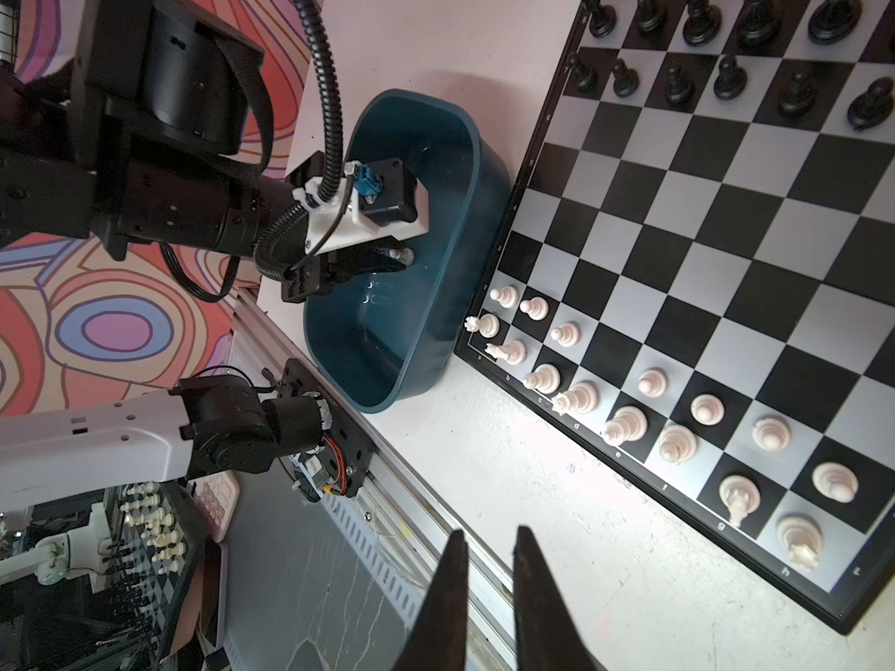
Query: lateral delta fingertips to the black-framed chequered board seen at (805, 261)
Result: 16.8 cm to the right
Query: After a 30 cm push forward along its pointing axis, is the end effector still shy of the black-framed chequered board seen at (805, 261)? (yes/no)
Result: no
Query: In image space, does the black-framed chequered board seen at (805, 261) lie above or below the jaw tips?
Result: above
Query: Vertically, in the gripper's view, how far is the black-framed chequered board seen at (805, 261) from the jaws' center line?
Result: 3.1 cm up
